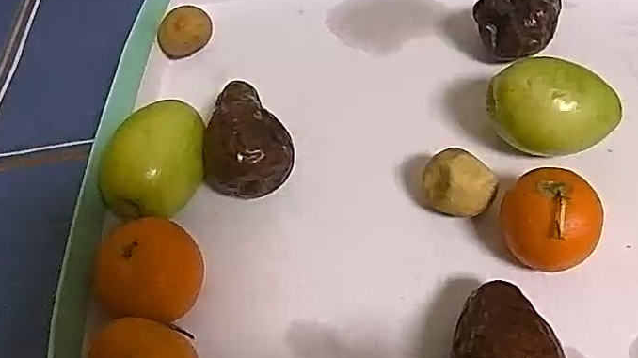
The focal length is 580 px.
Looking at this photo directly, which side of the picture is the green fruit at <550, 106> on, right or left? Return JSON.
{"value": "right"}
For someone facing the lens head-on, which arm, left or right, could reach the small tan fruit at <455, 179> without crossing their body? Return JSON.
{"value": "left"}
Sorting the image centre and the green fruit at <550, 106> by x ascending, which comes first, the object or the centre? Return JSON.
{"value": "the centre"}
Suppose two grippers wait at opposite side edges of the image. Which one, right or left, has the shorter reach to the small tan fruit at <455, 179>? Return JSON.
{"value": "right"}
